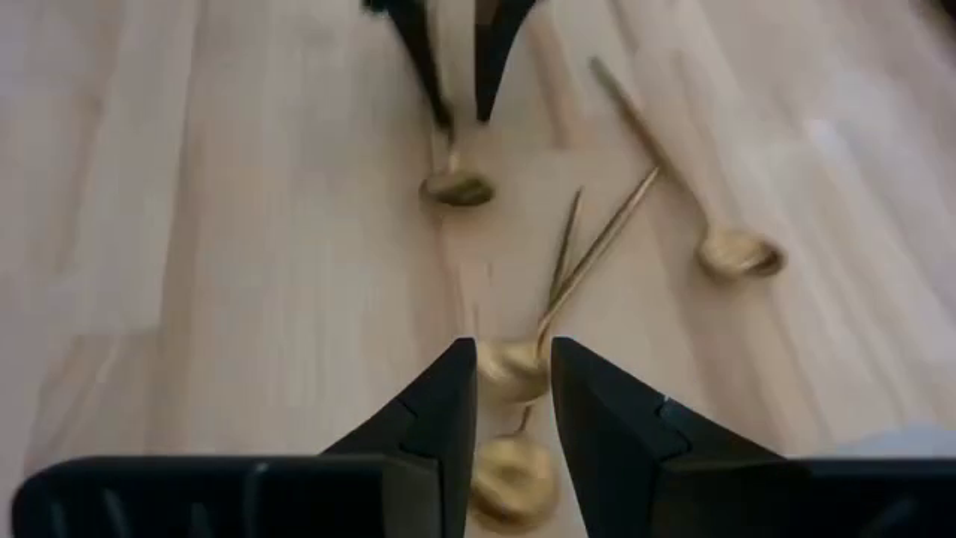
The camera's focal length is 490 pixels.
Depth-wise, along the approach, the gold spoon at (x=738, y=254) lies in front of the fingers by 5.5 inches.
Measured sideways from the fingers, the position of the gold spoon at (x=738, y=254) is 4.9 inches to the right.
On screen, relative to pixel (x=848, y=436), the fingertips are higher.
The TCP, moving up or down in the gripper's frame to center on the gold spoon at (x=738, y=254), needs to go 0.9 inches down.
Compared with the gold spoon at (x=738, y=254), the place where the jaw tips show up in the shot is lower.
